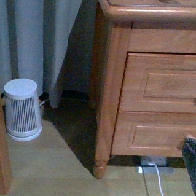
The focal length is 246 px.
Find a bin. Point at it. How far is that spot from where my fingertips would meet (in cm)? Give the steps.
Where the fingertips would meet: pixel (84, 145), depth ≈ 10.2 cm
Bin: pixel (21, 109), depth ≈ 82.7 cm
Forward = object depth - fingertip depth = 82.7 - 10.2 = 72.5 cm
Right of the fingertips ≈ -14.8 cm
Down from the fingertips ≈ 3.3 cm
Straight-line distance = √(forward² + right² + down²) = √(72.5² + (-14.8)² + 3.3²) = 74.1 cm
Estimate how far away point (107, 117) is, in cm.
58.3
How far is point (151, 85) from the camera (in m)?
0.52
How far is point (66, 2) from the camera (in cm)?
73.7
